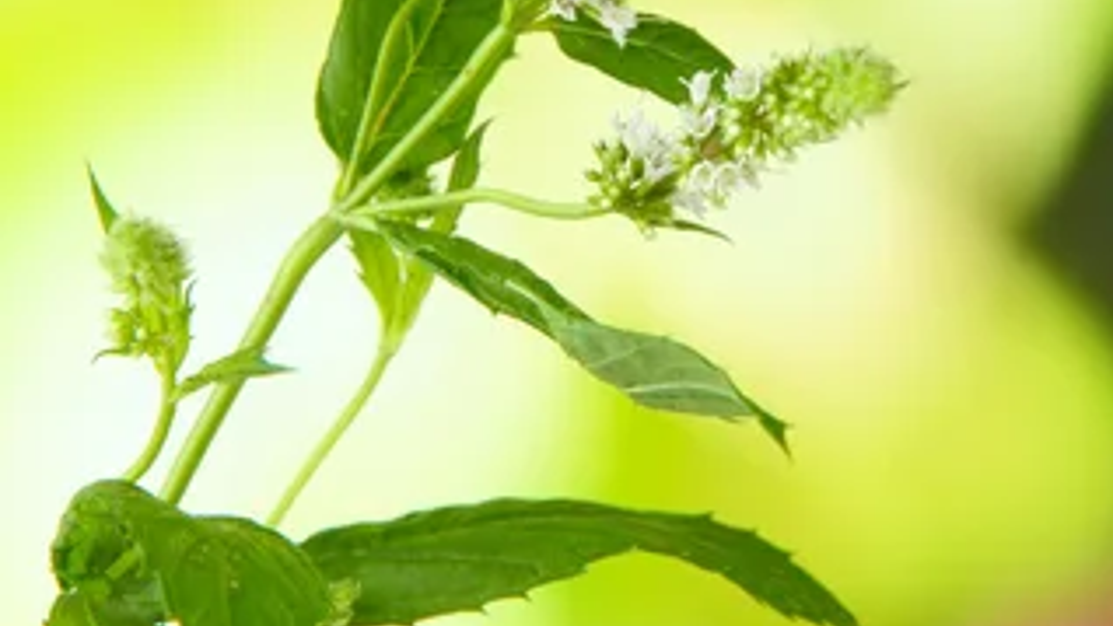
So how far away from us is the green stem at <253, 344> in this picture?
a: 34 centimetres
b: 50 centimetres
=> a
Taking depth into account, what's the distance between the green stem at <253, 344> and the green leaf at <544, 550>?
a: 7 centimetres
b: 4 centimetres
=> b
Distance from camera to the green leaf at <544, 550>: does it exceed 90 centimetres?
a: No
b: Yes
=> a
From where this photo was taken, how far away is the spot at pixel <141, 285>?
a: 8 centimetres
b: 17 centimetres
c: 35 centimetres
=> c
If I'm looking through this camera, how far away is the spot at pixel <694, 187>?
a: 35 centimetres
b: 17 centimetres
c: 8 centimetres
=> a
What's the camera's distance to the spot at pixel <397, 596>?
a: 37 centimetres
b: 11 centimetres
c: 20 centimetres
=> a
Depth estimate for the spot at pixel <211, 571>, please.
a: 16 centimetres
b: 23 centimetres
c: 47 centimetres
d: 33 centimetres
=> d
